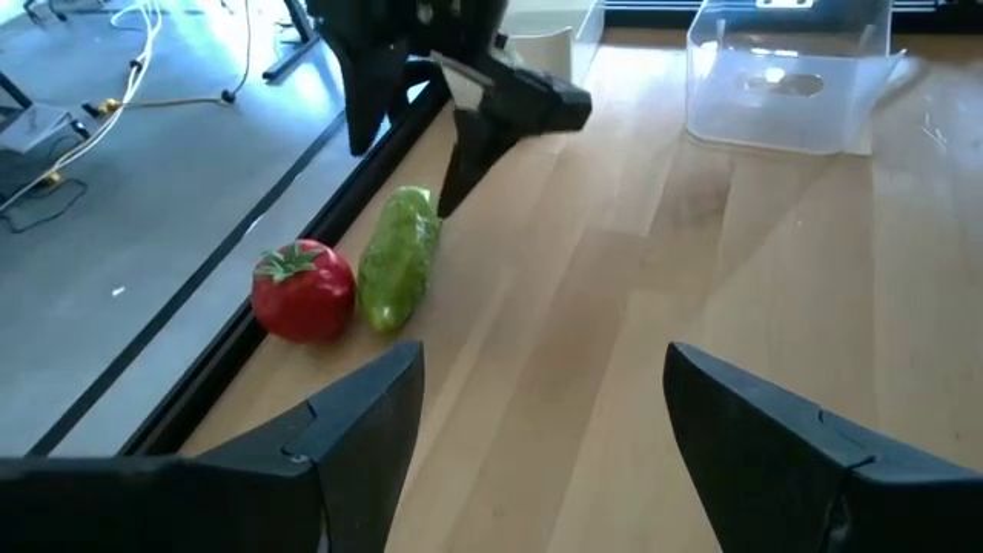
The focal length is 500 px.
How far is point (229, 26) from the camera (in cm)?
302.8
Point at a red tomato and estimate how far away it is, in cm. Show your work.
Pixel: (301, 275)
Opposite edges: (303, 240), (303, 343)
Span in pixels = 343 − 240 = 103 px
Real span ≈ 6.9 cm
Distance = focal length × real span ÷ span in pixels = 500 × 6.9 ÷ 103 = 33.5 cm
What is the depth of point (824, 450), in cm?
6.1
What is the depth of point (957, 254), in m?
0.310
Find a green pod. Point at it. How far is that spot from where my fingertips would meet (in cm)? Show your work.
Where the fingertips would meet: pixel (542, 368), depth ≈ 11.0 cm
Green pod: pixel (397, 255), depth ≈ 33.6 cm
Forward = object depth − fingertip depth = 33.6 − 11.0 = 22.6 cm
Right of the fingertips ≈ -7.7 cm
Down from the fingertips ≈ -3.6 cm
Distance = √(forward² + right² + down²) = √(22.6² + (-7.7)² + (-3.6)²) = 24.1 cm
